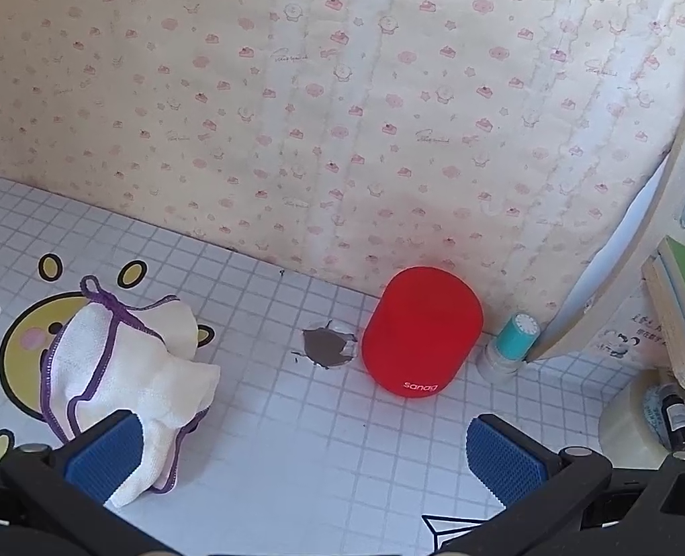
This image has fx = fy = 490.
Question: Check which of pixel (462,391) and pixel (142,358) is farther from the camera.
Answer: pixel (462,391)

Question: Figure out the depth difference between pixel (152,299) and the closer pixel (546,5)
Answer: 0.135 m

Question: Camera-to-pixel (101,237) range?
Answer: 0.417 m

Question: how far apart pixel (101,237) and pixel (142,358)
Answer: 0.207 m

